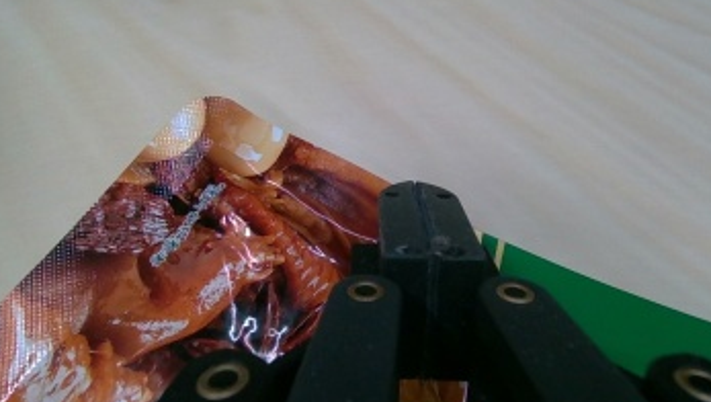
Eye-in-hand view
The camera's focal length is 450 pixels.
**Guess how far pixel column 582, row 208 is from the lens. Measure in cm. Just the number.**
11.9

**Give the 3D distance separating pixel column 654, row 11 and pixel column 582, row 208. Measure in cm. Just the number.**
10.0

**Tell me the distance from the camera to pixel column 589, row 27. Measure in cm. Just the number.**
15.8

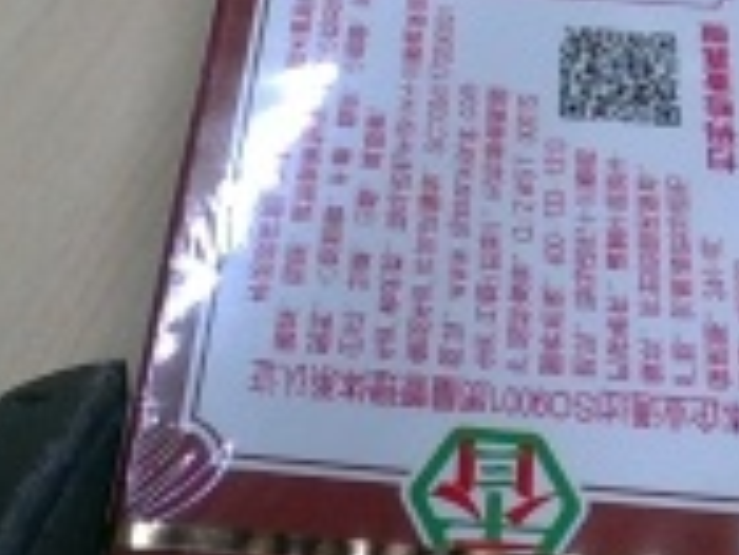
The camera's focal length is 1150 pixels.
**Guess how far pixel column 646, row 451 is from the lens. Measure in cm. Just the number.**
8.0

**Give the 3D distance separating pixel column 208, row 150 and pixel column 646, row 451. Measure in cm. Just the number.**
4.1

**Tell me the distance from the camera to pixel column 387, row 520. Measure in cm. Just the number.**
7.8

